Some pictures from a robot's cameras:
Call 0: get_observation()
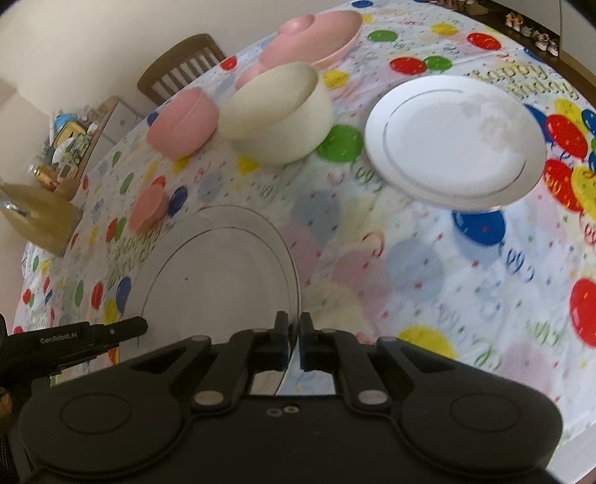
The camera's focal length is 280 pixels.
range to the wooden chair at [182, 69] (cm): 96
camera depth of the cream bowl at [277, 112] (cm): 28
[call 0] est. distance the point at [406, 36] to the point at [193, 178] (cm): 35
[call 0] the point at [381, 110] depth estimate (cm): 22
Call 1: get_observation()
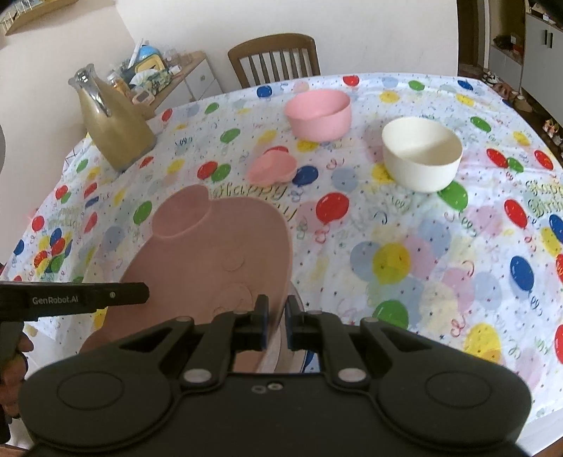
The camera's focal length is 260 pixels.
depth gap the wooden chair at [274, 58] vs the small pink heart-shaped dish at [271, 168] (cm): 69
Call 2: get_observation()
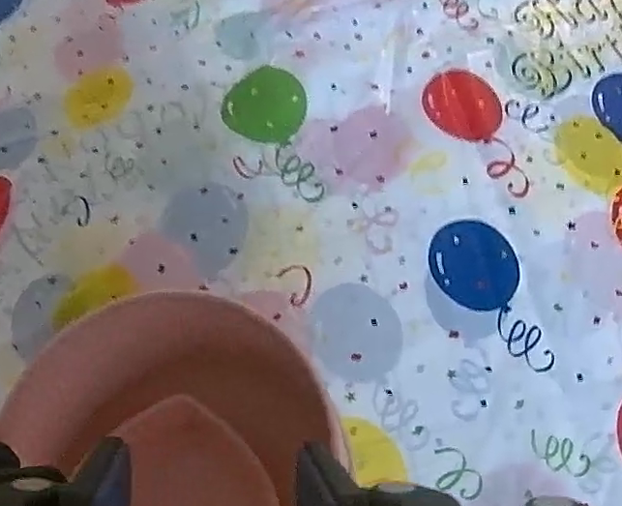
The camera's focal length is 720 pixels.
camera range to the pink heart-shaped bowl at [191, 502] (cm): 22
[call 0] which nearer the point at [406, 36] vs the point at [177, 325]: point at [177, 325]
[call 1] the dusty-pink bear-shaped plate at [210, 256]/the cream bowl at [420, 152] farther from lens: cream bowl
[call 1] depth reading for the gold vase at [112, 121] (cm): 47
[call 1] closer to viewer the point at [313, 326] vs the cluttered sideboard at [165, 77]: point at [313, 326]
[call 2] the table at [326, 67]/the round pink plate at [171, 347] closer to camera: round pink plate
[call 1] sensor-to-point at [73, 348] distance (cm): 30
